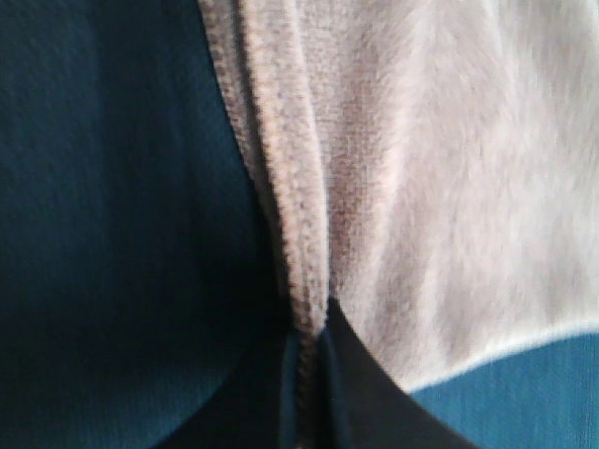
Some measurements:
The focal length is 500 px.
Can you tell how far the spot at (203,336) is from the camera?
0.108 meters.
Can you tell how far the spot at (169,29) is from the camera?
0.097 meters.
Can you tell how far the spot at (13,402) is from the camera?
0.092 meters.
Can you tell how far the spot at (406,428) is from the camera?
0.069 meters.
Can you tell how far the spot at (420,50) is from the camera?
0.127 meters.
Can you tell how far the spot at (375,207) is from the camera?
0.123 meters.
